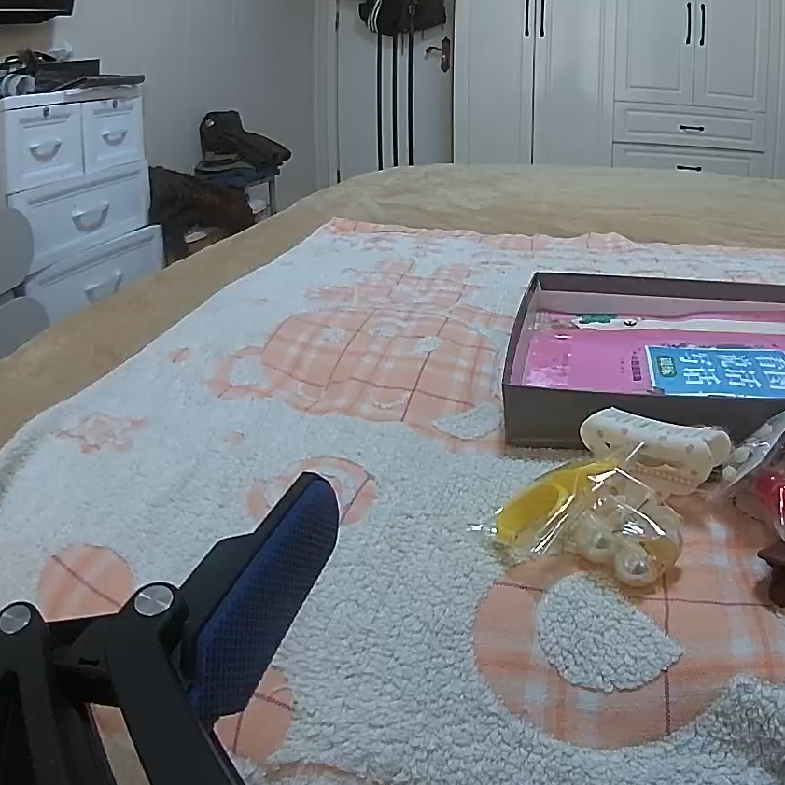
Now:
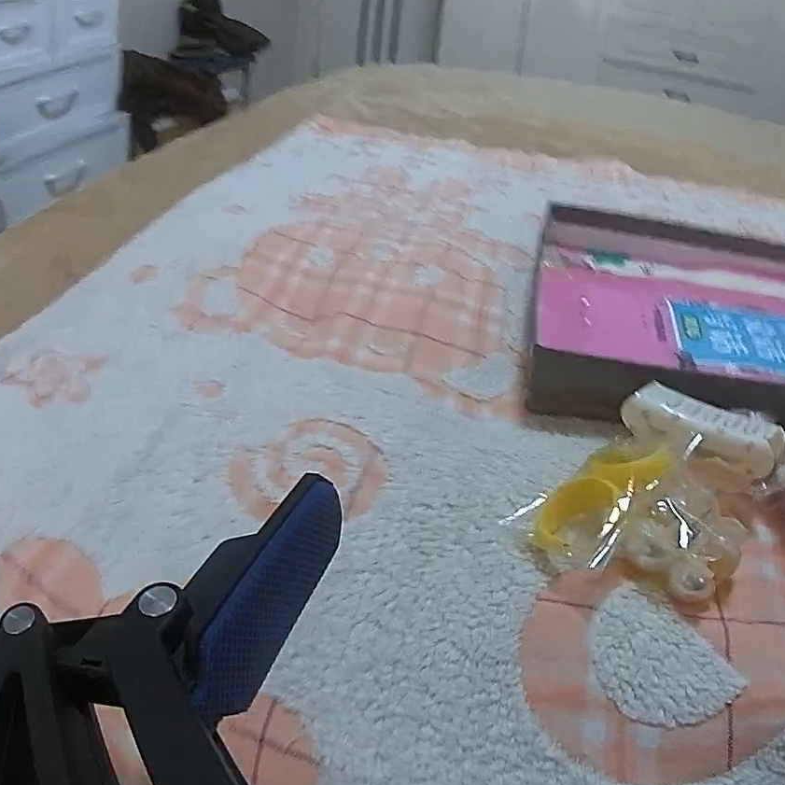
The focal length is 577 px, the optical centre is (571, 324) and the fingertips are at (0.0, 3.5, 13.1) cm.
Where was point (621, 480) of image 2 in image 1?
[567, 482]
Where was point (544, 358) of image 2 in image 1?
[516, 394]
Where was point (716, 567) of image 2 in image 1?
[652, 550]
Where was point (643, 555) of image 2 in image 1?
[592, 547]
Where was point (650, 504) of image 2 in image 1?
[592, 499]
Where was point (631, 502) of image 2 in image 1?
[575, 499]
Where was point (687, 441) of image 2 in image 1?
[631, 448]
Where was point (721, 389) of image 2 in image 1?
[675, 408]
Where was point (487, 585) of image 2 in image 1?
[452, 573]
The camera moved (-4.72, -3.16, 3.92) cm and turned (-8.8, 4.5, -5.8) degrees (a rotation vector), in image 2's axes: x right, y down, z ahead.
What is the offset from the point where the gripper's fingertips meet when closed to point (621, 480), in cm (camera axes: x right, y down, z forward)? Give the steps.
Match in image 1: (567, 482)
Lens distortion: small
With the camera's turn undone = (567, 482) rotated by (8.8, -4.5, 5.8) degrees = (511, 387)
Parallax in x = 511 - 621 = -110 px
Pixels from centre = 511 - 571 = -60 px
Depth = (focal length * move right - pixels from centre * move ahead) / parallax = (577 * (-4.72) - (-60) * 3.92) / (-110) = (-2723.44 - (-235.2)) / (-110) = -2488.24 / (-110) = 22.6 cm
Right of the camera ~ 2.0 cm
Down from the camera ~ 6.3 cm
Offset = (right, down, depth) - fingertips = (2.0, 6.3, 22.6) - (0.0, 3.5, 13.1) = (2.0, 2.8, 9.5) cm
If I closed now, would that point be between the fingertips? no
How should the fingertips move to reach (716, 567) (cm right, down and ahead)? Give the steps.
Match in image 1: (652, 550)
Lens distortion: significant, but it mostly cancels in the depth
With the camera's turn undone = (652, 550) rotated by (8.8, -4.5, 5.8) degrees = (586, 456)
Parallax in x = 586 - 716 = -130 px
Pixels from centre = 586 - 571 = 15 px
Depth = (focal length * move right - pixels from centre * move ahead) / parallax = (577 * (-4.72) - 15 * 3.92) / (-130) = (-2723.44 - 58.8) / (-130) = -2782.24 / (-130) = 21.4 cm
Right of the camera ~ 5.9 cm
Down from the camera ~ 9.9 cm
Offset = (right, down, depth) - fingertips = (5.9, 9.9, 21.4) - (0.0, 3.5, 13.1) = (5.9, 6.4, 8.3) cm
If I closed now, would that point be between the fingertips? no
